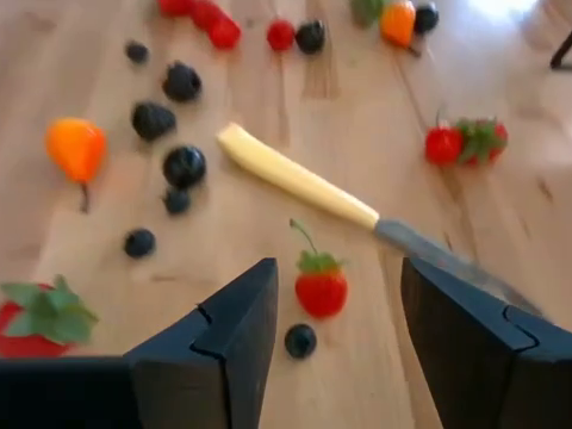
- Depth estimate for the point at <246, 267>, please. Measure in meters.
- 0.205 metres
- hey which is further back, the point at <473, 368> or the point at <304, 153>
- the point at <304, 153>
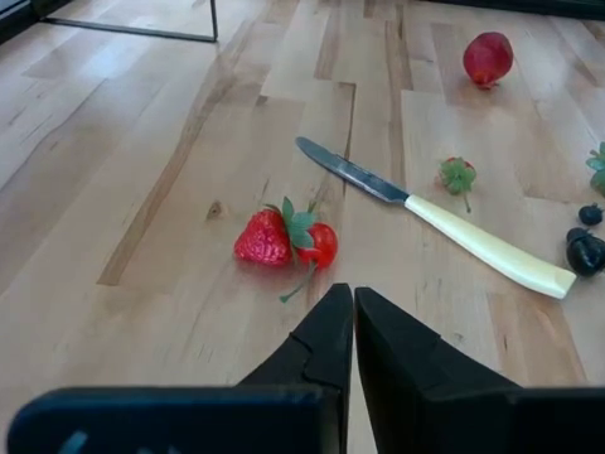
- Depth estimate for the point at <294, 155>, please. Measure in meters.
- 0.315 metres
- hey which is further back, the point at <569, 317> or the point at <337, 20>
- the point at <337, 20>
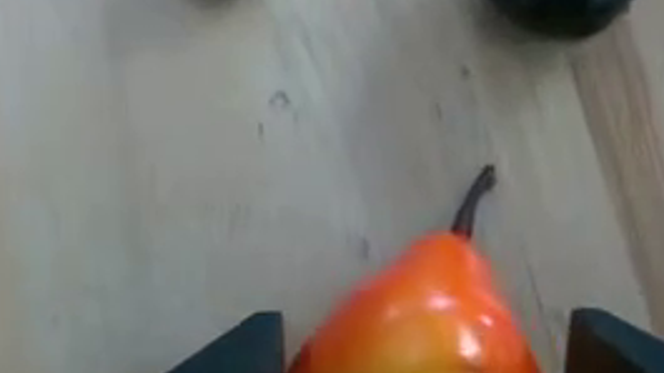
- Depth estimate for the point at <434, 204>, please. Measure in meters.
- 0.120 metres
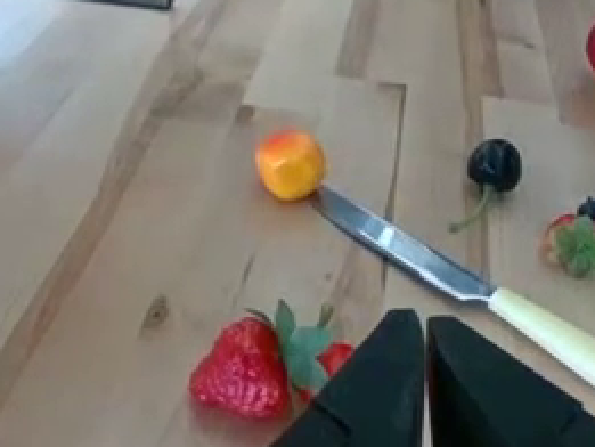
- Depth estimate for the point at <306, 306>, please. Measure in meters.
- 0.289 metres
